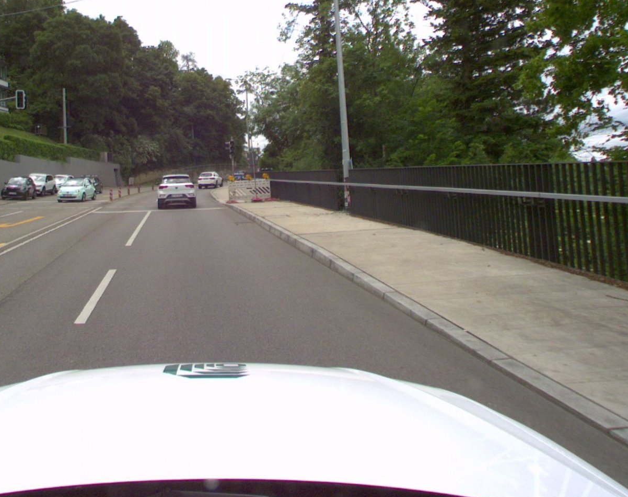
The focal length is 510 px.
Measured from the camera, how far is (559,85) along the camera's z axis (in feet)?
29.7

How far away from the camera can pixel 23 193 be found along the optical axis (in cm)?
2974

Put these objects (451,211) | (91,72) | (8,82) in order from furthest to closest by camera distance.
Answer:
(8,82), (91,72), (451,211)

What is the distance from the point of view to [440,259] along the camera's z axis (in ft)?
26.8

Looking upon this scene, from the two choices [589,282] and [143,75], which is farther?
[143,75]

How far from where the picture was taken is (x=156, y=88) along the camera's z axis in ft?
226

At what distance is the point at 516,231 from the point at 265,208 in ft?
35.4

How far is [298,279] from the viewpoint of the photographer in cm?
742

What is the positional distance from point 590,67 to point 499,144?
13478mm

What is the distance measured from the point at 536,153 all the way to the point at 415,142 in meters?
4.32

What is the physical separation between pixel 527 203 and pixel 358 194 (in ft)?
22.5

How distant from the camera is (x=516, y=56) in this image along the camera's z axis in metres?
23.1

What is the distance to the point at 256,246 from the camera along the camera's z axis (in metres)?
10.5

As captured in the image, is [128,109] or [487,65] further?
[128,109]

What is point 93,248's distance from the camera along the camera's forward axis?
1023cm

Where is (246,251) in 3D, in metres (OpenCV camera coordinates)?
(-1.37, 0.08, 10.00)

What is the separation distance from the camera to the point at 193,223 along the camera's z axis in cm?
1527

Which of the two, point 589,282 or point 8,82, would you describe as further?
point 8,82

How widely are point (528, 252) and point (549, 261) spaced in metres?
0.56

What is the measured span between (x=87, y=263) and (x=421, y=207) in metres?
6.88

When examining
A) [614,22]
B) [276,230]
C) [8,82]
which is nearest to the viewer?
[614,22]

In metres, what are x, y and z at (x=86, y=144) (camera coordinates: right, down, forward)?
(-28.36, -12.36, 57.88)

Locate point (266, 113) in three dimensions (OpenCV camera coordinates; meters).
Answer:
(-3.95, -10.53, 39.76)
